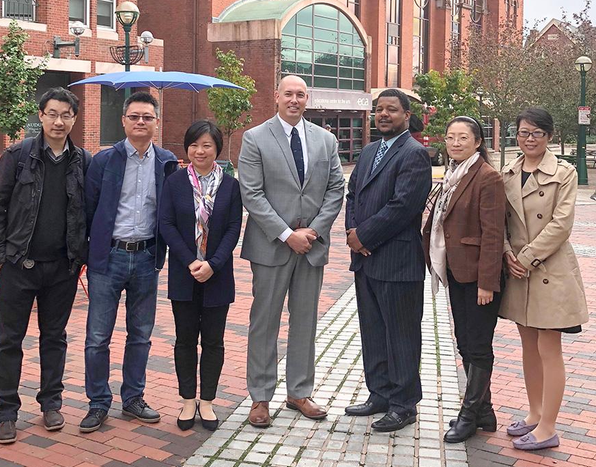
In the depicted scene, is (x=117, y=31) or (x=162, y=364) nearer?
(x=162, y=364)

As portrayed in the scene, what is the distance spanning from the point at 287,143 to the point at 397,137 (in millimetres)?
699

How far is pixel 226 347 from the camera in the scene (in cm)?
709

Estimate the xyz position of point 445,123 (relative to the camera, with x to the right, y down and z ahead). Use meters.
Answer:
(7.24, -5.42, 39.71)

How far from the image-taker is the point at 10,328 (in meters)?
4.81

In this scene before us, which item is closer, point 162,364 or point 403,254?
point 403,254

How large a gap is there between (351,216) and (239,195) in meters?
0.73

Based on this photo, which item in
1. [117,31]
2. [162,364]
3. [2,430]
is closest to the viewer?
[2,430]

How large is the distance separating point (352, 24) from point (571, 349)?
33565 millimetres

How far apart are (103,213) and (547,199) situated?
2636mm

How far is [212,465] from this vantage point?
443 centimetres

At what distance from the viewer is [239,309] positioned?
28.4ft

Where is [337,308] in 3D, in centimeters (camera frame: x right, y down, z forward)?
(44, 83, 884)

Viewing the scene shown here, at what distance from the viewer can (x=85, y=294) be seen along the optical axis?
9.09 meters

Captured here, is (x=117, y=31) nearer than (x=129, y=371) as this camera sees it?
No

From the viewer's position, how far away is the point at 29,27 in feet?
81.5

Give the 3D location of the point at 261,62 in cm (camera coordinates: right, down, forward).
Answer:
(-156, -724, 3408)

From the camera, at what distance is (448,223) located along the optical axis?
191 inches

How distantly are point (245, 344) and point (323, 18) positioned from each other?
31.7m

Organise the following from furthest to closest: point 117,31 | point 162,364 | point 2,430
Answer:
point 117,31
point 162,364
point 2,430

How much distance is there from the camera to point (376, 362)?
5.28 m

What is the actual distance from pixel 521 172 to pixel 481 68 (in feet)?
122

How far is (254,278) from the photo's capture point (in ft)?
17.1
